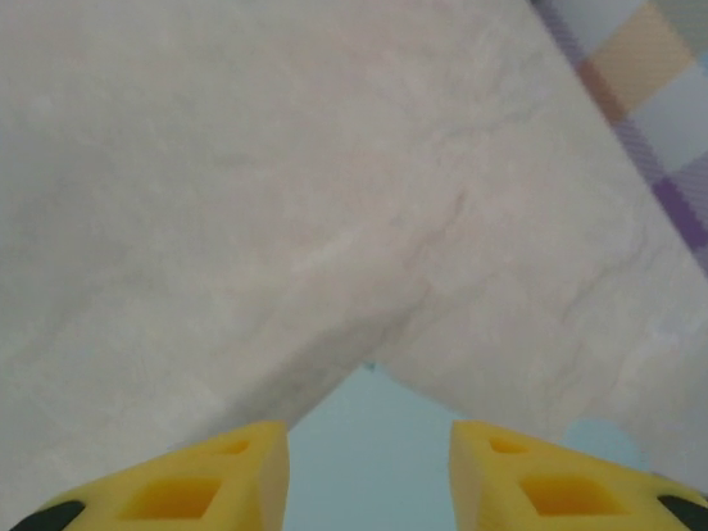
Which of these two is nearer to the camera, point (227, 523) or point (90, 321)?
point (227, 523)

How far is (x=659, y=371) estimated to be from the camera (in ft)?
1.342

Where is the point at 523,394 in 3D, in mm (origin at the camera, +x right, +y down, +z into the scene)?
(119, 90, 350)

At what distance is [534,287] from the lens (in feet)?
1.294

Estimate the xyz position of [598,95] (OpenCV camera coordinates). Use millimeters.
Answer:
(301, -209, 606)

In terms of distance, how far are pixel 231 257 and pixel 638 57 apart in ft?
1.716

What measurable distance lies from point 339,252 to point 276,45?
0.183 meters

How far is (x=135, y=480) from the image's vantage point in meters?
0.070

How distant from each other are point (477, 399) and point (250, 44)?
31.2 centimetres

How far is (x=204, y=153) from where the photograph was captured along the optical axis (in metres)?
0.333

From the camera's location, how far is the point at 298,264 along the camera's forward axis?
1.069 feet

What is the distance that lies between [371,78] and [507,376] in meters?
0.263

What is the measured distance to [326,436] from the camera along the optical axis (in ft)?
0.817

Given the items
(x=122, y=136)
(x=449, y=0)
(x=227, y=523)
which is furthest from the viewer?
(x=449, y=0)

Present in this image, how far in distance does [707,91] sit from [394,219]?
398 millimetres

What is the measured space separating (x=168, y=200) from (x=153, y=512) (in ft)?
0.872

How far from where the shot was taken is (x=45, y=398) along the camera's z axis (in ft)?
0.806

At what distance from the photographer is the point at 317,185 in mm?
357

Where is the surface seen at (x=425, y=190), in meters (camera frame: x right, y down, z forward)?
(0.056, -0.059, 0.393)

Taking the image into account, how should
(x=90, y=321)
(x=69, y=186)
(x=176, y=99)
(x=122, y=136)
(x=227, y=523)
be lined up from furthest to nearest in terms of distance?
1. (x=176, y=99)
2. (x=122, y=136)
3. (x=69, y=186)
4. (x=90, y=321)
5. (x=227, y=523)

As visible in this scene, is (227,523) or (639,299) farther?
(639,299)

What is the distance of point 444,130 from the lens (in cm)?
43.1

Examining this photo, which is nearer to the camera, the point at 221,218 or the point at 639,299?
the point at 221,218
